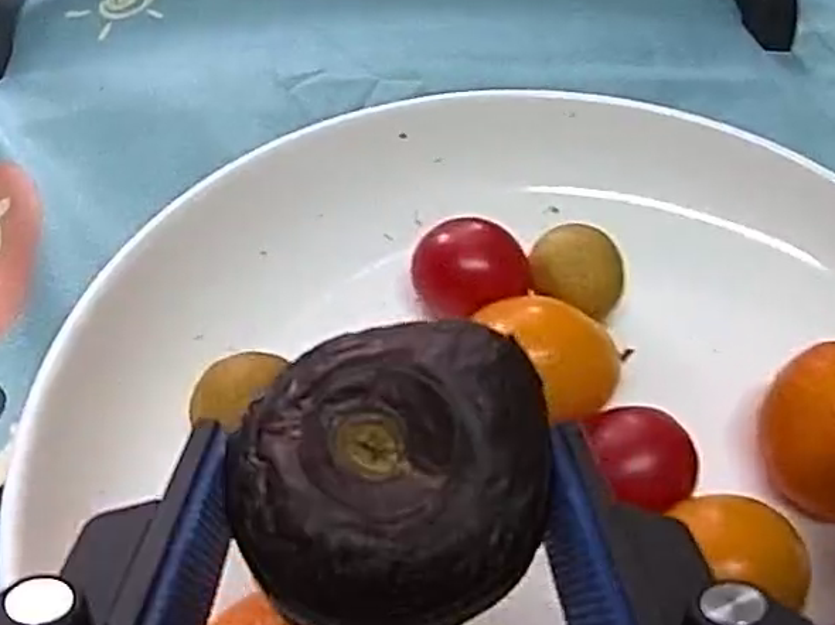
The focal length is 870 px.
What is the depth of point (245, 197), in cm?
22.8
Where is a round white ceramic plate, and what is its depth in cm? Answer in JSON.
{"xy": [755, 255], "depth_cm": 24.3}
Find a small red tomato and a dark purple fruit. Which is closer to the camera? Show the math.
Small red tomato: pixel (464, 260), depth ≈ 21.8 cm
Dark purple fruit: pixel (385, 471), depth ≈ 10.6 cm
Compare the depths: 10.6 < 21.8
Closer: dark purple fruit
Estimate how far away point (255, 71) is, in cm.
30.8
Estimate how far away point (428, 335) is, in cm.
11.8
